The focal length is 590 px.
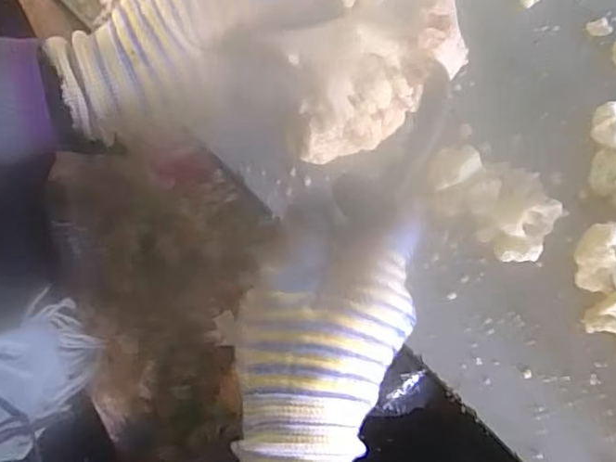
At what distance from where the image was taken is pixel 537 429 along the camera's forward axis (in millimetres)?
325

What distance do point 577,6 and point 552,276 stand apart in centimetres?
17.4

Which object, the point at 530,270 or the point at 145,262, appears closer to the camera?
the point at 530,270

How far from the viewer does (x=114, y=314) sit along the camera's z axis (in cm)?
58.2

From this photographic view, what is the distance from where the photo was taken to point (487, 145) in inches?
13.95

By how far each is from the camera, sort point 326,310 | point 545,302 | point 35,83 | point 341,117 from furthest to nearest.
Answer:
point 545,302 → point 341,117 → point 35,83 → point 326,310

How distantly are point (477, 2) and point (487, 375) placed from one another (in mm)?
228

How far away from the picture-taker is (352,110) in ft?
0.99

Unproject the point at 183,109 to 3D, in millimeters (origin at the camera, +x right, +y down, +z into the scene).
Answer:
(-62, -60, 292)

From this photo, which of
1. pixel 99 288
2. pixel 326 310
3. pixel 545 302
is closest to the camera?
pixel 326 310

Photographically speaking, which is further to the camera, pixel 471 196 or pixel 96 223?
pixel 96 223

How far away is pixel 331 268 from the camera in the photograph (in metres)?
0.23

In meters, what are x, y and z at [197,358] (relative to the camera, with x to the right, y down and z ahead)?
(-0.108, 0.125, 0.579)

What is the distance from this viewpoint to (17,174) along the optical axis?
0.43 meters

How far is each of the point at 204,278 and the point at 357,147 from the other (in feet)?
1.03

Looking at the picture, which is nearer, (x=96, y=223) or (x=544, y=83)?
(x=544, y=83)

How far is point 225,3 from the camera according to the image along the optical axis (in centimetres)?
27.5

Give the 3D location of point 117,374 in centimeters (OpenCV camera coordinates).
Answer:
(-18.6, 14.0, 57.7)

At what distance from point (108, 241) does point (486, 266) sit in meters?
0.40

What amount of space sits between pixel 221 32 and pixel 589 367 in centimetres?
26.4

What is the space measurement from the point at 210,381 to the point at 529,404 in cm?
33.6

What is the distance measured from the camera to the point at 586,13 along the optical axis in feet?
1.23

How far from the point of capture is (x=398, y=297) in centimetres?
23.3
